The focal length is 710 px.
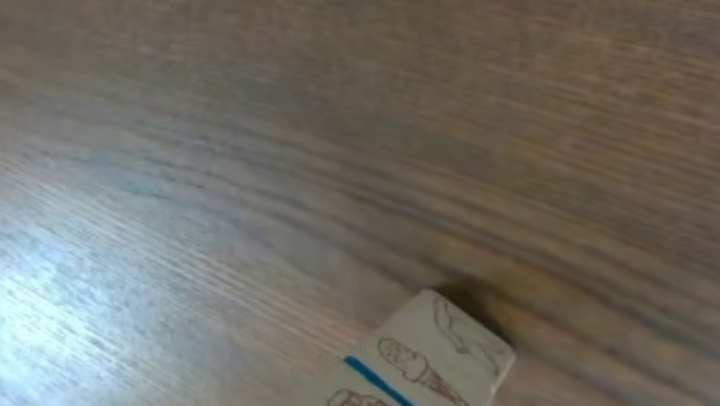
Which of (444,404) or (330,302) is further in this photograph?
(330,302)

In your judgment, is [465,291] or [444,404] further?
[465,291]

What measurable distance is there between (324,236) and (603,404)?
0.285ft

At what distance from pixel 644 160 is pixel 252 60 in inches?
4.37

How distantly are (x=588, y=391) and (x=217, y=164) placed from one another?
12.5cm

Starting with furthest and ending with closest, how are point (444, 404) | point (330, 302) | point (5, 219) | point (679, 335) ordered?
point (5, 219), point (330, 302), point (679, 335), point (444, 404)

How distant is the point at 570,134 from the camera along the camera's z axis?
0.620 feet

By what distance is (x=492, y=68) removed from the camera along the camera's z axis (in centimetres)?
19.3

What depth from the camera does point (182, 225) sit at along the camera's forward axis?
9.18 inches

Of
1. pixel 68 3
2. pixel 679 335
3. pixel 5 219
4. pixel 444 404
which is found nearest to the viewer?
pixel 444 404

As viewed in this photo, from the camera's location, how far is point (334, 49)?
0.681 feet

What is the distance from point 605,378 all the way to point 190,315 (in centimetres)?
12.7

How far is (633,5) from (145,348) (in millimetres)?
183

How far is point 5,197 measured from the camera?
0.262m

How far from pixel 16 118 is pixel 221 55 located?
0.311ft

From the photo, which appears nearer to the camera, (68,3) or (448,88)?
(448,88)

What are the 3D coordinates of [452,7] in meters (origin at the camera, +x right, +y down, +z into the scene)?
(0.023, -0.051, 0.195)

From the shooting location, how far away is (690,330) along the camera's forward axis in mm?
185

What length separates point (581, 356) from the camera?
7.66 inches

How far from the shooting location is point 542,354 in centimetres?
19.8

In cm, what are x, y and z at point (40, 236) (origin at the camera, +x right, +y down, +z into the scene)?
(-12.3, 1.3, 25.7)

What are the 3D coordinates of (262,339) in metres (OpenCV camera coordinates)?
(-0.032, 0.044, 0.227)

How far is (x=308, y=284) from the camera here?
219 mm
